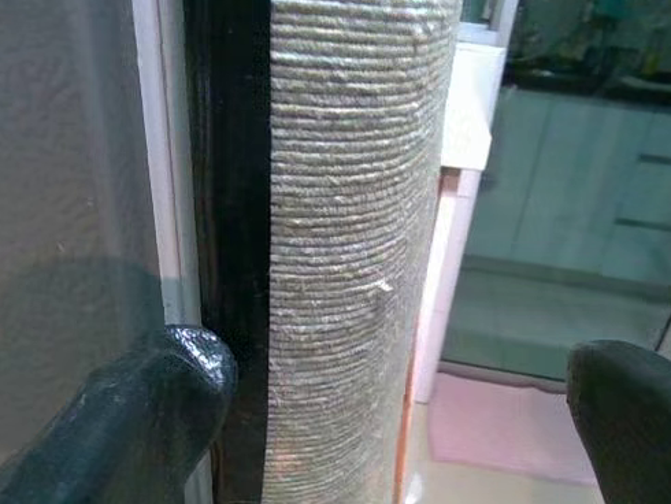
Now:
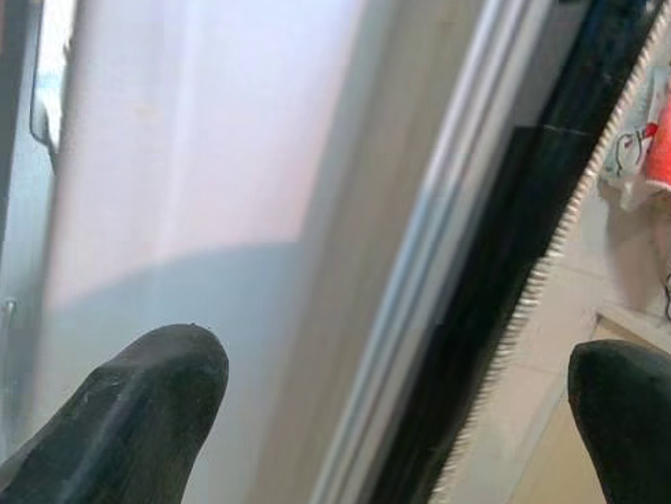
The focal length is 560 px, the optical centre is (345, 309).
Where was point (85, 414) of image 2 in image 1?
on the gripper
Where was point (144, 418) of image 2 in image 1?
on the gripper
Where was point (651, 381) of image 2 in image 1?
on the gripper
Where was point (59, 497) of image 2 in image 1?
on the gripper
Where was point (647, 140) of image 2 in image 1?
out of view
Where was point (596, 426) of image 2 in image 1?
on the gripper
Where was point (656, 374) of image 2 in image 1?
on the gripper
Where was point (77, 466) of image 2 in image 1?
on the gripper
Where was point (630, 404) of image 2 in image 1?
on the gripper
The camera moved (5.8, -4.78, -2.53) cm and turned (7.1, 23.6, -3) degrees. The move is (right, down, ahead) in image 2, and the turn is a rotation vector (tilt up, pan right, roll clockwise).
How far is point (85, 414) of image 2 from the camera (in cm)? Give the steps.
In image 1: it moves with the camera, so can't triangulate
Estimated depth ≈ 6.3 cm
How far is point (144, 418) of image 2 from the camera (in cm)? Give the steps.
In image 1: it moves with the camera, so can't triangulate
Estimated depth ≈ 7.4 cm
